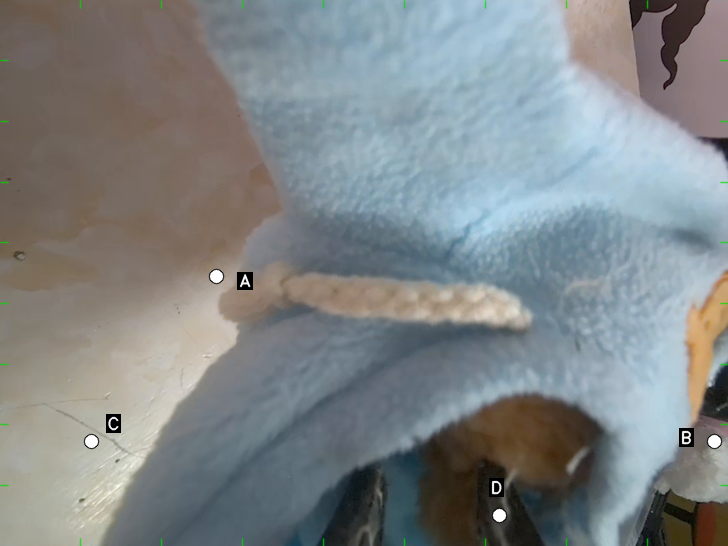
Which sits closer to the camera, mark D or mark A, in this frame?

mark D

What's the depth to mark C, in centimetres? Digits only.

19.8

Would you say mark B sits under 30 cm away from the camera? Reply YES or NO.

NO

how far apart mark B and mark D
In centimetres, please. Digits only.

75.3

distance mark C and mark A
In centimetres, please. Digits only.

8.4

